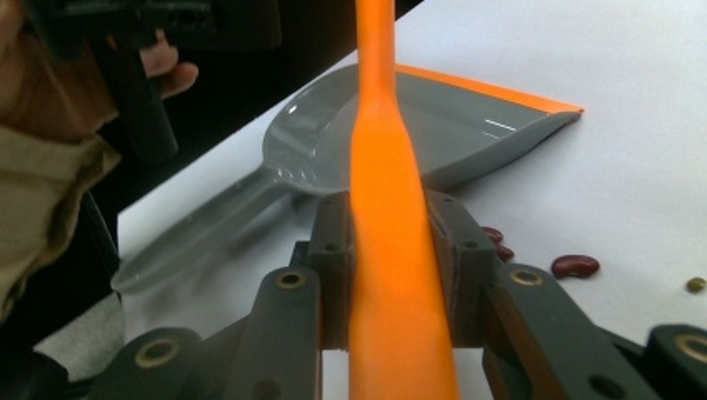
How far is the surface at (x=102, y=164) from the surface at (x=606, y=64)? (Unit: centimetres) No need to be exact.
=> Roughly 30 centimetres.
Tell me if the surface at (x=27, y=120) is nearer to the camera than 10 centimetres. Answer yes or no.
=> No.
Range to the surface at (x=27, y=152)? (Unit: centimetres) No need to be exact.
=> The camera is 18 centimetres from the surface at (x=27, y=152).
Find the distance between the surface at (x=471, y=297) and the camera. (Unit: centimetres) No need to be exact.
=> 7 centimetres, roughly.
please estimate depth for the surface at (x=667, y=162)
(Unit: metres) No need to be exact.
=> 0.15 metres, roughly.
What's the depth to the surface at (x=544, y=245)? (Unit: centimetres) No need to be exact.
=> Roughly 15 centimetres from the viewpoint.
